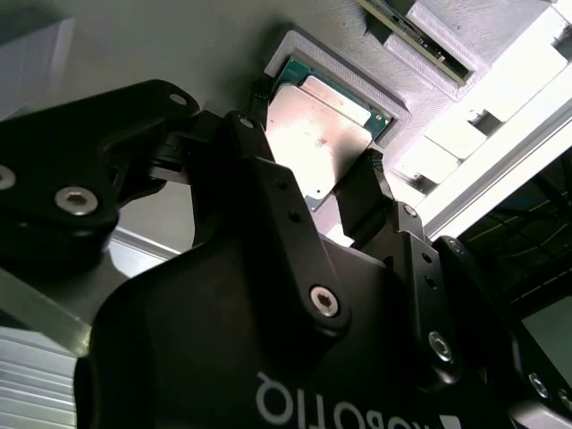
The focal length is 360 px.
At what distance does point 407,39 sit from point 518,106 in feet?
0.265

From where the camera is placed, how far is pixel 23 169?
0.064 metres

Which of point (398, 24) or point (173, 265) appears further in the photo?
point (398, 24)

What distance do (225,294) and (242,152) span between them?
0.144 ft

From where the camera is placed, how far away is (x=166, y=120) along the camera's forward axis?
0.319ft

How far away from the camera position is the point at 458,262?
114 millimetres

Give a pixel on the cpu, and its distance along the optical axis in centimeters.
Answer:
(322, 121), 13.8 centimeters

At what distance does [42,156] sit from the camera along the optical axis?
68 millimetres

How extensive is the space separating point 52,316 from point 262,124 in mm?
87

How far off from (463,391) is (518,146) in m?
0.132

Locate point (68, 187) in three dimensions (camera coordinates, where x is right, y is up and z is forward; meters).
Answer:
(-0.040, 0.005, 0.066)

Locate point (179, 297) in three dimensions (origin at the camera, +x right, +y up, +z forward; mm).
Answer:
(-19, -15, 65)

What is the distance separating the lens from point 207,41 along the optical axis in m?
0.134

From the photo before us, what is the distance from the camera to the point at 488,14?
0.126 m

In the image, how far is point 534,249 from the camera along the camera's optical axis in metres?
1.347

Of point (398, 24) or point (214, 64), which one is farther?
point (214, 64)

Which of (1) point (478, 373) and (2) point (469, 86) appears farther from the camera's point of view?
(2) point (469, 86)

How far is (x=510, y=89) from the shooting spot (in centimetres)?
15.1
